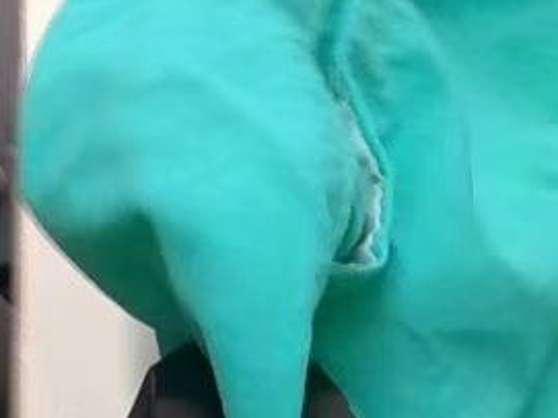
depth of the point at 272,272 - 80 mm.
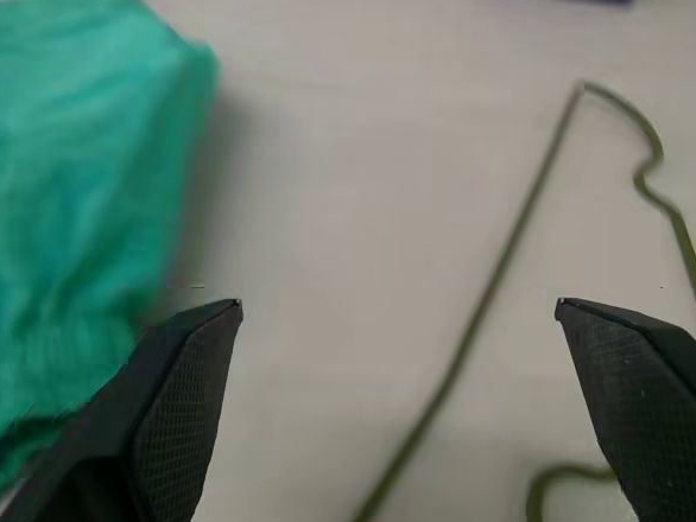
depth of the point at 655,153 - 243 mm.
